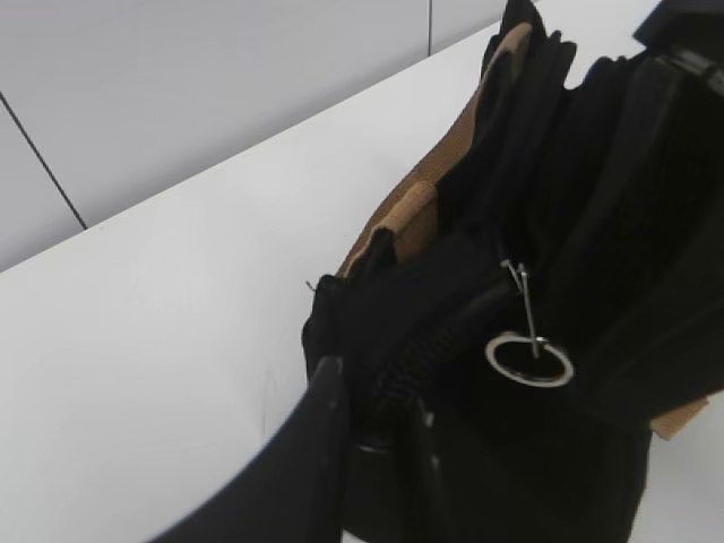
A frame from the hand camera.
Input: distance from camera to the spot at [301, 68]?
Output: 19.7 inches
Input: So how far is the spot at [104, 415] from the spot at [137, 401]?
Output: 0.7 inches
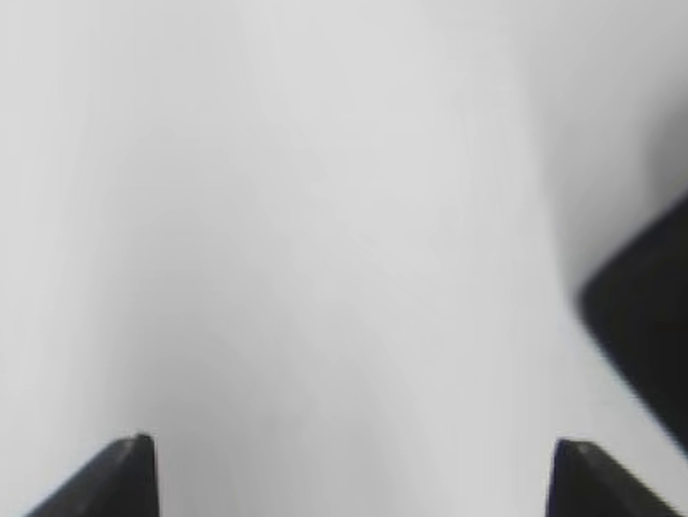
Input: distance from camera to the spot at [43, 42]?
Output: 15.7 inches
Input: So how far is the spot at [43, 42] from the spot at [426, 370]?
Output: 9.2 inches
